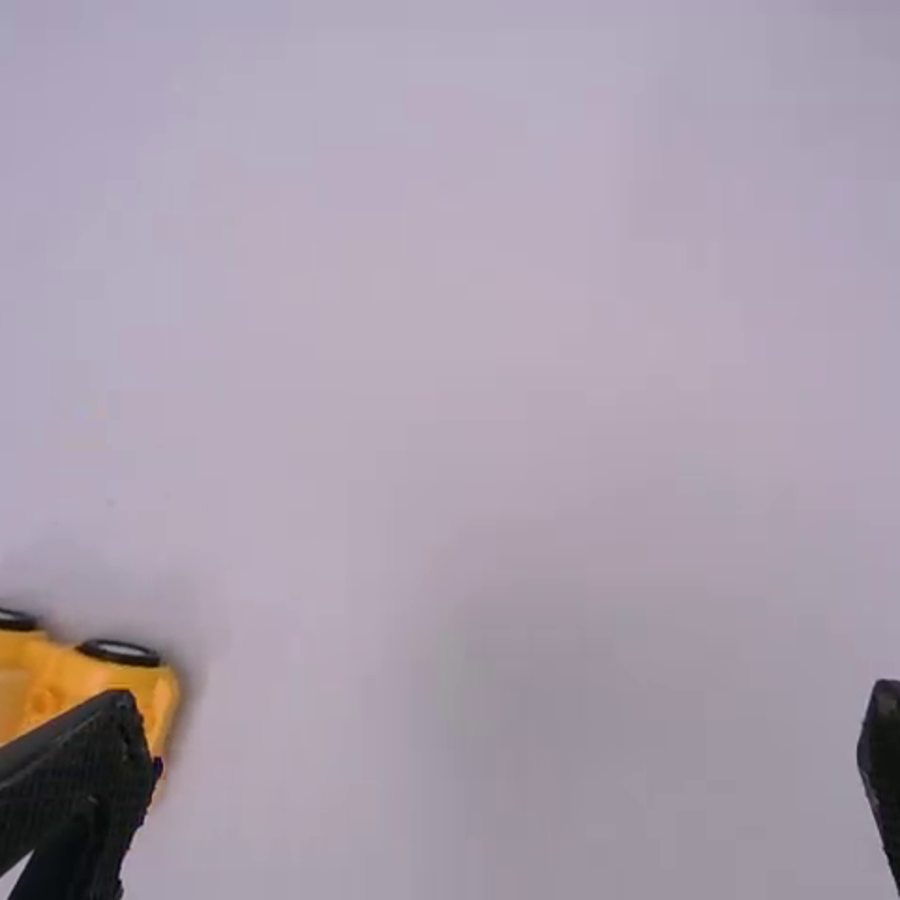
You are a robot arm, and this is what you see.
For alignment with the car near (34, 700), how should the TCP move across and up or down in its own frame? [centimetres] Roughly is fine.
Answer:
16 centimetres left and 11 centimetres down
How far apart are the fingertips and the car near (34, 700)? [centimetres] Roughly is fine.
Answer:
approximately 22 centimetres
